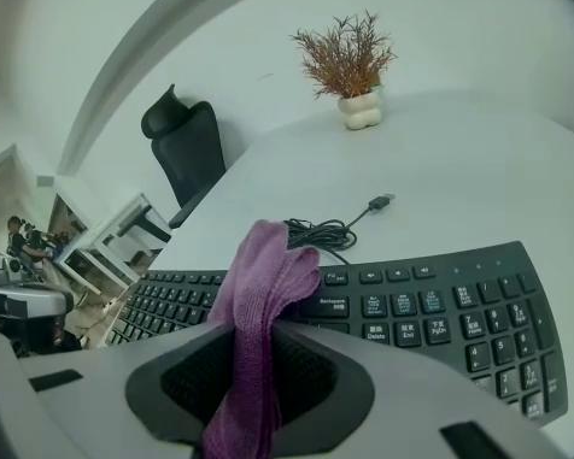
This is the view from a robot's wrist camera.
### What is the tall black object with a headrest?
It is an office chair.

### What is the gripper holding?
The gripper is holding a purple cloth.

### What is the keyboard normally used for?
It is used for typing on a computer.

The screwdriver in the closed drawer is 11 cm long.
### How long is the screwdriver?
The screwdriver is 11 cm long.

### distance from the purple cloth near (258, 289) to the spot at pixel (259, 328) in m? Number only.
0.022

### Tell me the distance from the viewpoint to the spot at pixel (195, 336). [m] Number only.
0.071

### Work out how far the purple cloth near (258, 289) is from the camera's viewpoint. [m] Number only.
0.102

